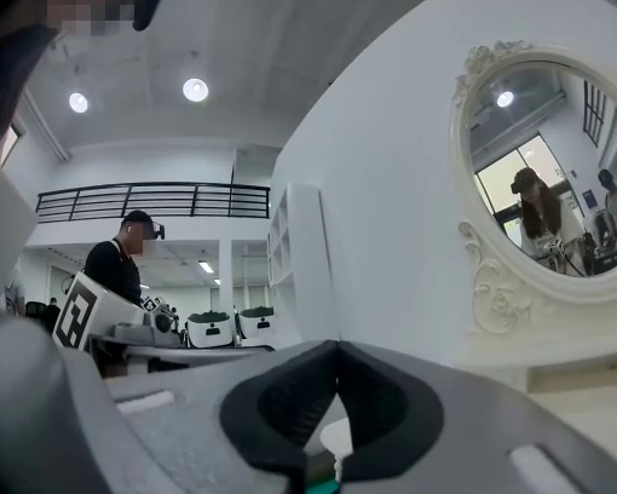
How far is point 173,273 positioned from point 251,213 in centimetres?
285.3

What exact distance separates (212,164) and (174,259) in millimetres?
2338

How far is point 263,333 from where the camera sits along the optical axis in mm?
2181

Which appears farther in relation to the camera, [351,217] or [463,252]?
[351,217]

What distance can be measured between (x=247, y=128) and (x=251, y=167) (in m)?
1.019

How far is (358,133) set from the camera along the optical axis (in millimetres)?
927

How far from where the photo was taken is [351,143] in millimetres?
998

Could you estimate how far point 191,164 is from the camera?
3.797 meters

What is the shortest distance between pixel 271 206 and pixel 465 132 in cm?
306.5

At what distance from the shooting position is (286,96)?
156.81 inches

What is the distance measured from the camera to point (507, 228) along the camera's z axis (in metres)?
0.283

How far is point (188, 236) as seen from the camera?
9.993 feet

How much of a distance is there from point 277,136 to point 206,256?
3.418 m

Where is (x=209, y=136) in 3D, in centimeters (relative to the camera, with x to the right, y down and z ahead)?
(-246.2, -265.4, 388.7)

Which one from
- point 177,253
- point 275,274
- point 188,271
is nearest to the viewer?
point 275,274

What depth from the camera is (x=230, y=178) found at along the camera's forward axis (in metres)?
3.986

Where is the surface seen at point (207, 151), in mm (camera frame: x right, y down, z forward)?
(-2550, -2319, 4054)

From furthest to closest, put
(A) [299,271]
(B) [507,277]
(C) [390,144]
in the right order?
(A) [299,271]
(C) [390,144]
(B) [507,277]

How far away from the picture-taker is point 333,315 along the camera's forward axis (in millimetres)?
1100

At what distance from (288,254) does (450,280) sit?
1.096 meters

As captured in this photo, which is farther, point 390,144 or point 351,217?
point 351,217

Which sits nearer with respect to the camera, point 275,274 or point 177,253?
point 275,274

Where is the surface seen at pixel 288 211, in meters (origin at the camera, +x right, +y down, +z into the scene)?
(-0.140, -0.245, 1.251)
